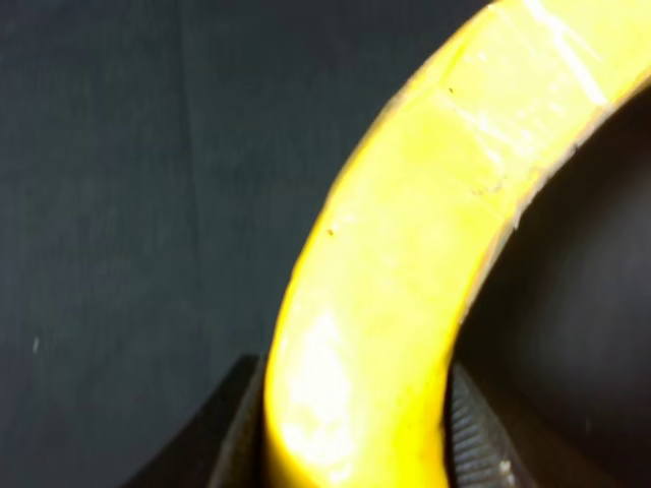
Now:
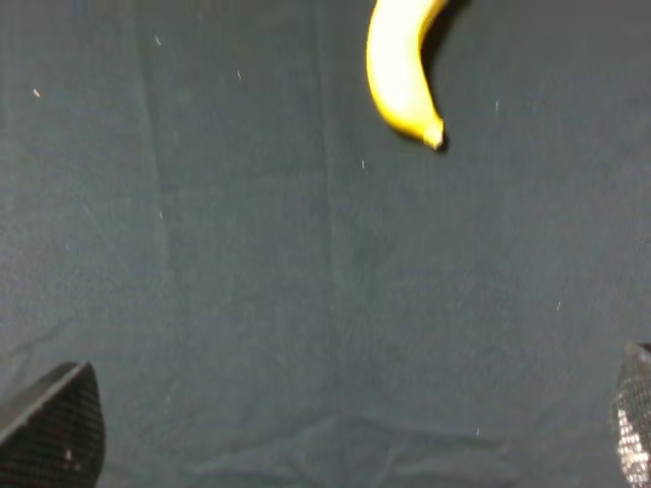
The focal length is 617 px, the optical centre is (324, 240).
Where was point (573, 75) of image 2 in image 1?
out of view
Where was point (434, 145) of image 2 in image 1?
out of view
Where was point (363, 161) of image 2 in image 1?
out of view
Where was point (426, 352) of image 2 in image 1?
out of view
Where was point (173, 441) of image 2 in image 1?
out of view
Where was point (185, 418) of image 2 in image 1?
out of view
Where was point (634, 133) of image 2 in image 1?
out of view
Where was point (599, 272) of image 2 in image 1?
out of view
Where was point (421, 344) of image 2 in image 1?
out of view
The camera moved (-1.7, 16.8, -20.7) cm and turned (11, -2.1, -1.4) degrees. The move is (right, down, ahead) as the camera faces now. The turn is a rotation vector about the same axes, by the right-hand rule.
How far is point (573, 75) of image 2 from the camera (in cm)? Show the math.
Same point in image 1: out of view, so can't triangulate
Depth by eye ≈ 38.1 cm
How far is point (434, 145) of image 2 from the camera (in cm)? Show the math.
Same point in image 1: out of view, so can't triangulate
Depth by eye ≈ 36.6 cm
